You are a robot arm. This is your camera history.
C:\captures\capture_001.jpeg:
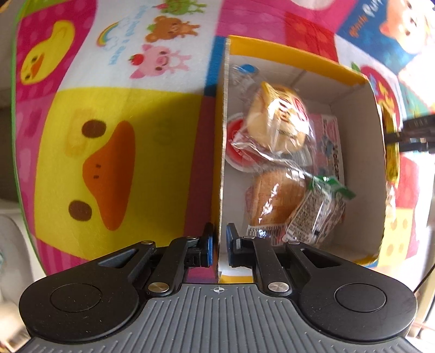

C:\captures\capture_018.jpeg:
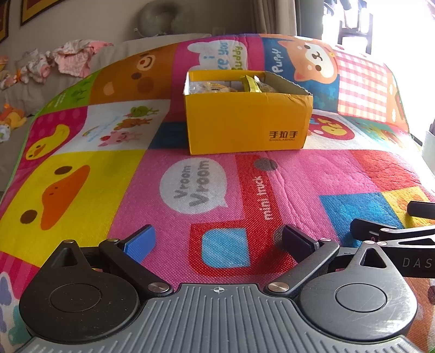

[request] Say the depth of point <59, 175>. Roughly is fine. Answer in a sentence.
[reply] From where the picture was taken, point <59, 175> is about 21 centimeters away.
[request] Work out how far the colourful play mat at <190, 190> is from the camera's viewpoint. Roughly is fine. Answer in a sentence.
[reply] The colourful play mat at <190, 190> has a depth from the camera of 20 centimeters.
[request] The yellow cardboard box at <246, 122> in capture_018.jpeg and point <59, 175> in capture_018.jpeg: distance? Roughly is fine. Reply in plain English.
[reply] Straight-line distance, the yellow cardboard box at <246, 122> in capture_018.jpeg to point <59, 175> in capture_018.jpeg: 25 centimeters.
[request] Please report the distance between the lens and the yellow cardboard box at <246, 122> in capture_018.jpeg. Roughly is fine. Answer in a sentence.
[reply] Along the camera's viewing axis, the yellow cardboard box at <246, 122> in capture_018.jpeg is 23 centimeters out.
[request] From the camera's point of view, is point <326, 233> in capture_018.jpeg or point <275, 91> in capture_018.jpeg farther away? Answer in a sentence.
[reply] For point <275, 91> in capture_018.jpeg versus point <326, 233> in capture_018.jpeg, the deeper object is point <275, 91> in capture_018.jpeg.
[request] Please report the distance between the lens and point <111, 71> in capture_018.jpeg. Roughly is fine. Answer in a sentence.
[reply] Measured from the camera, point <111, 71> in capture_018.jpeg is 38 centimeters away.
